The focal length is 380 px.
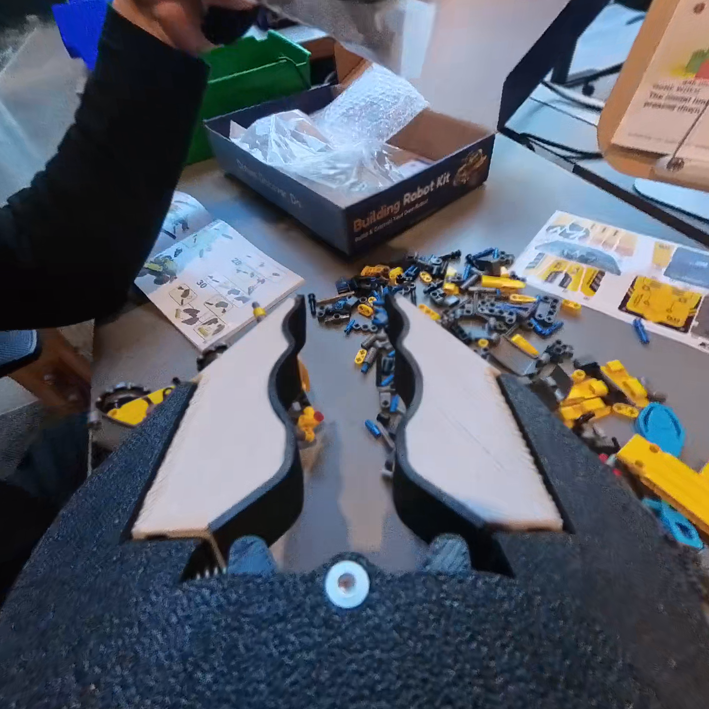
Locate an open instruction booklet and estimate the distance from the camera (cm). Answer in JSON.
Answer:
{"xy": [215, 273], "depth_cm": 42.0}

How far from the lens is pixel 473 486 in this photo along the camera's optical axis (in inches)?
2.77

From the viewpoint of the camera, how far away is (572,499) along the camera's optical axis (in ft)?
0.226

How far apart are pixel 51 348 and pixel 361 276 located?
997mm

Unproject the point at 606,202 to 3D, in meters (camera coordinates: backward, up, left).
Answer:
(-0.426, 0.172, -0.283)

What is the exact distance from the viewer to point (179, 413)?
0.276ft

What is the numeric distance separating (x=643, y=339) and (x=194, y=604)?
14.38 inches

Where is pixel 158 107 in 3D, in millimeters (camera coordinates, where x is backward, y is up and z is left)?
(-302, 202, 159)

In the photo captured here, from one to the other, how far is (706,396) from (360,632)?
0.340 meters

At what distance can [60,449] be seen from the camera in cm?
42.9

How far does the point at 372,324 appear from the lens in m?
0.354

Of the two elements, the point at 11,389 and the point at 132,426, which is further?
the point at 11,389

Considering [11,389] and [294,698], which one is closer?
[294,698]

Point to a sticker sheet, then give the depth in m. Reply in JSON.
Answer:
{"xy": [645, 283], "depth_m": 0.349}

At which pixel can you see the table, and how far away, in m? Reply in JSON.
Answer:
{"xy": [512, 188], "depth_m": 0.464}

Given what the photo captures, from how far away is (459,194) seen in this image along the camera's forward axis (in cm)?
45.7

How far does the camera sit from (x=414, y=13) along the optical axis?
0.210m

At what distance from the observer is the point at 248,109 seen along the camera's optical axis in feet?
1.760

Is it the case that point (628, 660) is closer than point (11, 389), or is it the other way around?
point (628, 660)

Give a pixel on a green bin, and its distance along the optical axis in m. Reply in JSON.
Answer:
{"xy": [254, 74], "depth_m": 0.543}

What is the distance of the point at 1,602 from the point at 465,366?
1.264 feet

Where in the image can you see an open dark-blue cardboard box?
[354,198]
